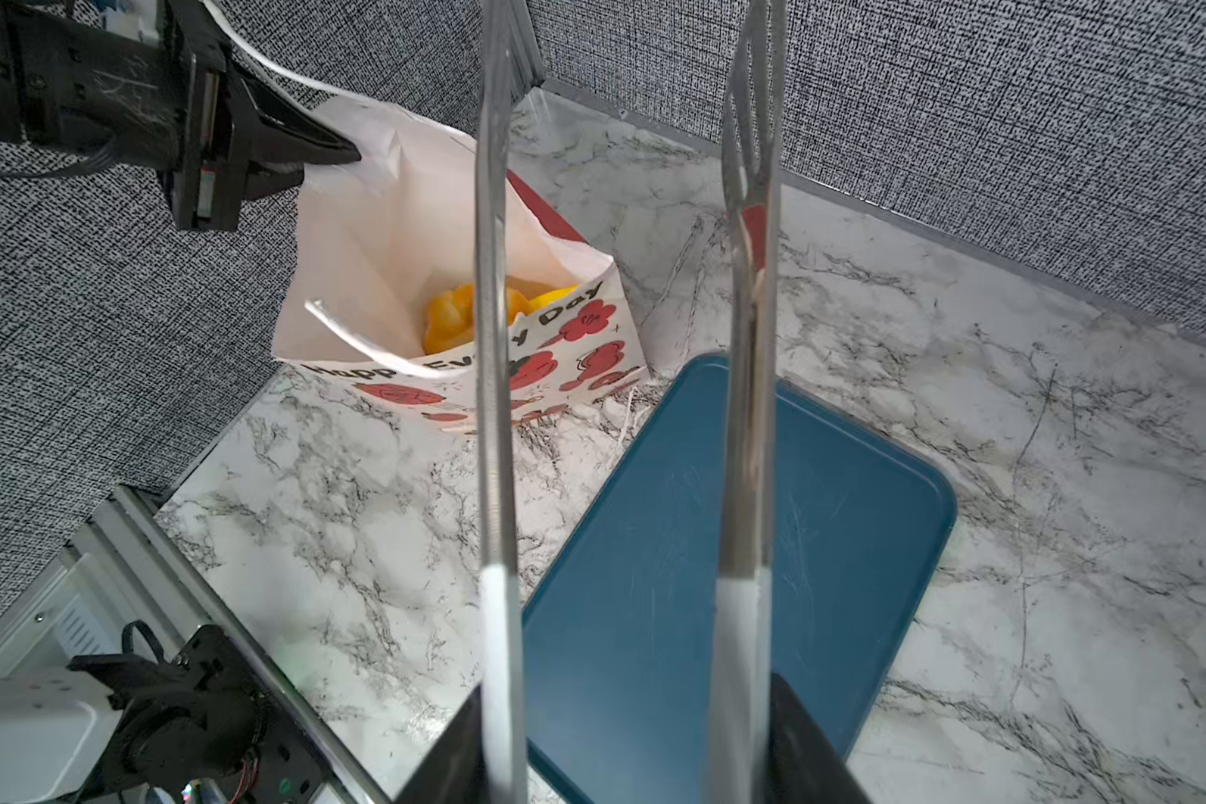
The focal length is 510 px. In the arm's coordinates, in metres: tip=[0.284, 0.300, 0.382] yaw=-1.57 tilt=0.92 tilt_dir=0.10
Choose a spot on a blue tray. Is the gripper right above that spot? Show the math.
Blue tray: pixel (621, 608)
Going straight down, the gripper lands at: (688, 693)
Offset right in the picture ~ -0.056 m
Offset up in the picture ~ 0.064 m
Picture right, in the arm's axes = (cos(yaw), sin(yaw)) = (cos(-1.57), sin(-1.57)) = (0.001, -1.000)
Picture up, in the arm's axes = (-sin(yaw), cos(yaw)) = (1.000, 0.001)
Move = offset right * picture right + offset up * picture up = -0.056 * (0.001, -1.000) + 0.064 * (1.000, 0.001) = (0.064, 0.056) m
Target = tip + move = (0.284, 0.300) + (0.064, 0.056) = (0.348, 0.356) m
Length of the move = sqrt(0.064**2 + 0.056**2) = 0.085 m
Lined up (within 0.02 m)? 0.085 >= 0.02, so no
